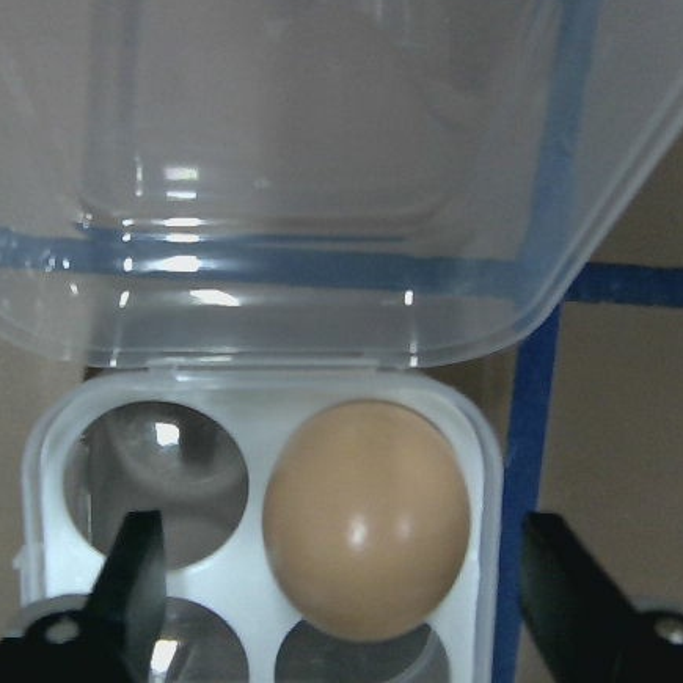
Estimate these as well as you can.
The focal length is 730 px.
> how wide is the brown egg, more than 0.97 inches? Write 1 for yes and 0 for no.
1
